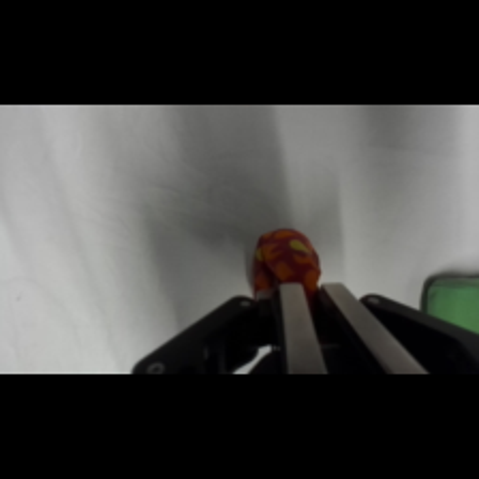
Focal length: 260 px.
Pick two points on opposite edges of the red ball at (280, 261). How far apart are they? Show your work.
Real span ≈ 4.0 cm
Edge pixels: (253, 261), (319, 263)
Apparent span = √((319 − 253)² + (263 − 261)²) = 66 px
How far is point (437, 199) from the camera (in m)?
0.192
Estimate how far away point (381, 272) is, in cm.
20.1
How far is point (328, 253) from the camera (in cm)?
19.5
